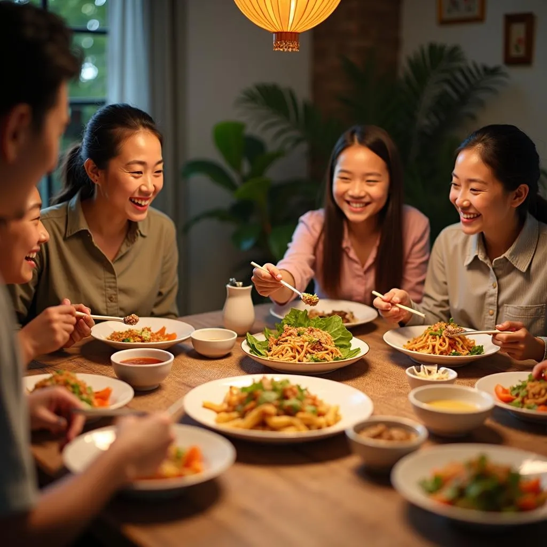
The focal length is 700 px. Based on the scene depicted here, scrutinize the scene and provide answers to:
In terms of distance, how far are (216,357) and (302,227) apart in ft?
3.44

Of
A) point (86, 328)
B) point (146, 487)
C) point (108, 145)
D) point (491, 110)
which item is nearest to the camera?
point (146, 487)

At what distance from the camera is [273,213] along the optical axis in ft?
15.9

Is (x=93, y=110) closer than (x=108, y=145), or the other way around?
(x=108, y=145)

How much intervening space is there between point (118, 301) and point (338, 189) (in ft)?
3.32

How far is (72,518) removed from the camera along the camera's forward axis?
1.16 meters

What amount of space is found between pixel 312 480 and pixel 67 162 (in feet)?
5.92

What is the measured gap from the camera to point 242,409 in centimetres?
162

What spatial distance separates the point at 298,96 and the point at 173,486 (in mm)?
4327

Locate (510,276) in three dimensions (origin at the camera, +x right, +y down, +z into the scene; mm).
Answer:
(854, 11, 2525)

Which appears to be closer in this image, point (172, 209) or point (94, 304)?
point (94, 304)

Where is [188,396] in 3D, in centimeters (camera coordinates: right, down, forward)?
(-21, 30, 174)

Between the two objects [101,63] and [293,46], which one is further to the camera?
[101,63]

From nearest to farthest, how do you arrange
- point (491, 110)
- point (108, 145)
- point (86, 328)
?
point (86, 328) → point (108, 145) → point (491, 110)

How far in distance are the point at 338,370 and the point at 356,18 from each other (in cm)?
350

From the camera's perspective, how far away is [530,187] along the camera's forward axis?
2473mm

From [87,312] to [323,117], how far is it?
11.4ft

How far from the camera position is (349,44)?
16.3ft

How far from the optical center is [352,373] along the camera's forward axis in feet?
6.90

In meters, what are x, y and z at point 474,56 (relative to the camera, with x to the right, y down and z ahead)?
(1.33, -1.44, 4.64)

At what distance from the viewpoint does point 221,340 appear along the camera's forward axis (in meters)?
2.19

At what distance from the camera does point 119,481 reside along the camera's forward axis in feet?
4.06

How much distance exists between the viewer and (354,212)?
2928 mm
